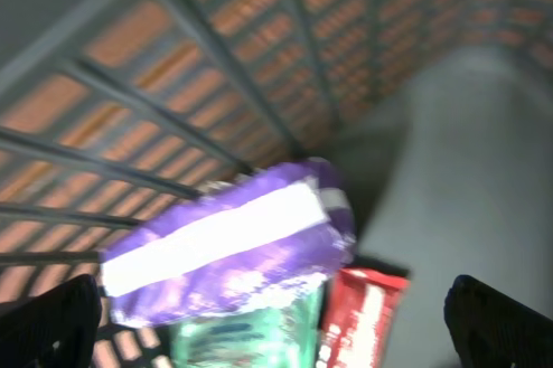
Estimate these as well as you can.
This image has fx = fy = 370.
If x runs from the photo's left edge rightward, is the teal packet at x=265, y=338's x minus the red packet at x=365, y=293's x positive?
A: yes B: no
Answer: B
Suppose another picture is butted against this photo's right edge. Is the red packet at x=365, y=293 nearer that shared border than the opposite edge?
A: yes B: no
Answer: A
